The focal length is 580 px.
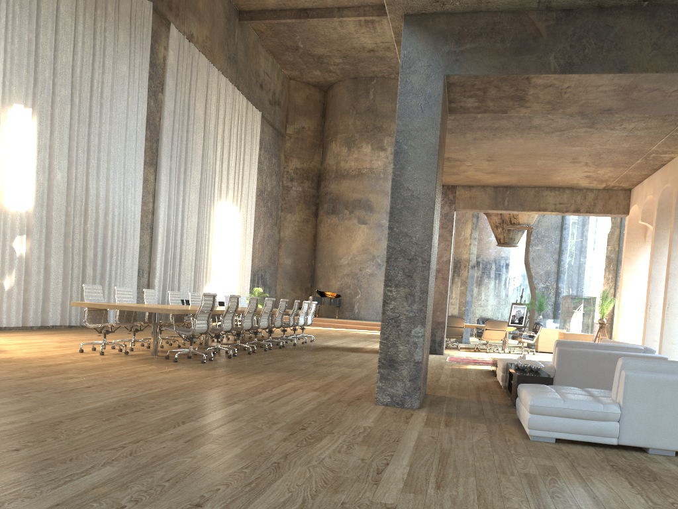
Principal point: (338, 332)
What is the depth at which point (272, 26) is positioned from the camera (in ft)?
74.0

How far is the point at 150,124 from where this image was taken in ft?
53.5

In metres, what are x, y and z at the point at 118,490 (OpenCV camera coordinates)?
(-1.07, 0.77, 2.83)

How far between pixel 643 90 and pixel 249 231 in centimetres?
1943

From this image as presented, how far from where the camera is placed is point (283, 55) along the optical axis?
25148 millimetres

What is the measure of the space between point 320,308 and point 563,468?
24676 mm

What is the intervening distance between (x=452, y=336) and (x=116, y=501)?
13.4m

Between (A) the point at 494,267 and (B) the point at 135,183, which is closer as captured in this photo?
(B) the point at 135,183

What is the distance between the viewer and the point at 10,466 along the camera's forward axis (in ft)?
10.1

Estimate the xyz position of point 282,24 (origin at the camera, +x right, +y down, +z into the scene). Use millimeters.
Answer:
(-2173, -11851, 22332)

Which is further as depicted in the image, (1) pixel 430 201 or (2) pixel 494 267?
(2) pixel 494 267

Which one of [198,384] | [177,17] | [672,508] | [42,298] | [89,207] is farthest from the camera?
[177,17]

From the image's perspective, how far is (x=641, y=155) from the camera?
9826 mm

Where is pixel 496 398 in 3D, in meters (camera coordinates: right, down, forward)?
(1.87, 0.78, 6.91)

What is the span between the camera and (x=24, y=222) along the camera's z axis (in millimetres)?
11690

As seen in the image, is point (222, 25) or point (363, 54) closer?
point (222, 25)

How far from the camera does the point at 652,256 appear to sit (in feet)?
34.8

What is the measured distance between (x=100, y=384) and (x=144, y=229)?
1140cm

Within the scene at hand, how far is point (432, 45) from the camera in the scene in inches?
222

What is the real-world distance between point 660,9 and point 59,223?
11761 millimetres

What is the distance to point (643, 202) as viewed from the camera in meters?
11.5

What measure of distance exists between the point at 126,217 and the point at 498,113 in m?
11.4

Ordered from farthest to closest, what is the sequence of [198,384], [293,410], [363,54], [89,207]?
[363,54]
[89,207]
[198,384]
[293,410]
